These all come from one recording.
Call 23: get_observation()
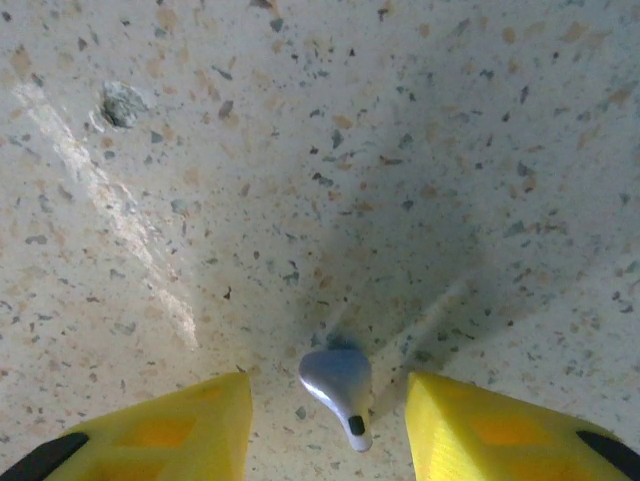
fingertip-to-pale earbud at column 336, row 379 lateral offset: right: 2 millimetres
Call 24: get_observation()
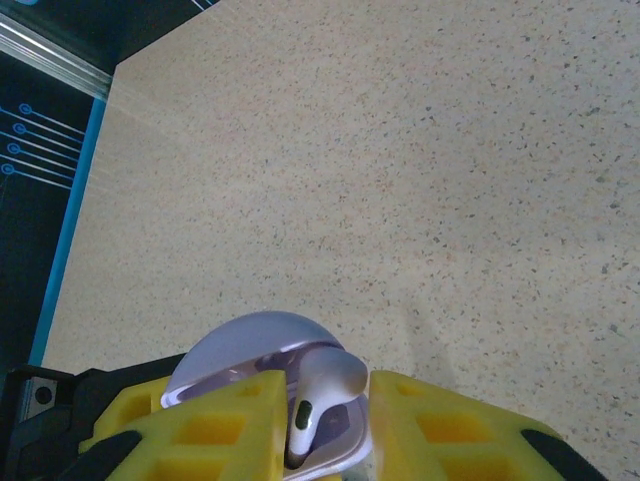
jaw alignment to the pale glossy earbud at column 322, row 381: left: 1 millimetre, up: 7 millimetres
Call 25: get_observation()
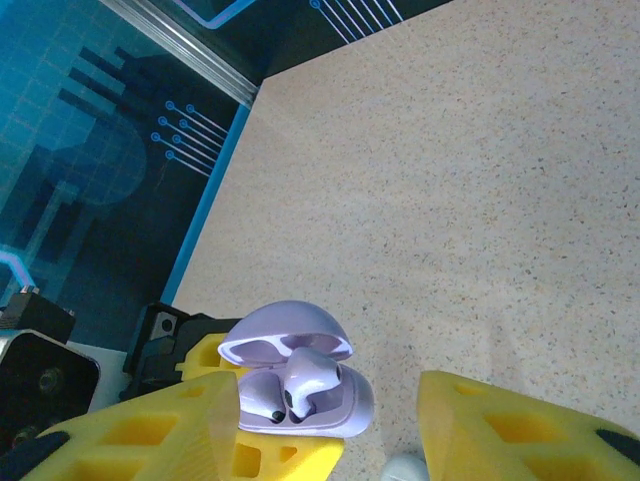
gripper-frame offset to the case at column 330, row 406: right: 1 millimetre, down: 23 millimetres, forward: 15 millimetres
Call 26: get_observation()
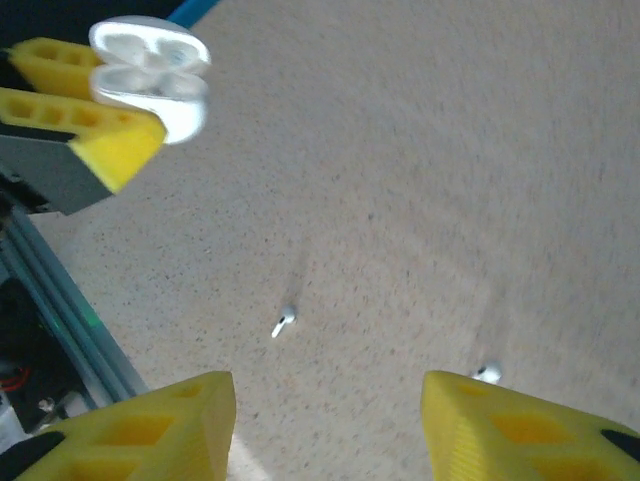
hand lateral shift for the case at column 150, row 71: left: 79 millimetres
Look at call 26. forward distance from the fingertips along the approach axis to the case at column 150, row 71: 124 millimetres
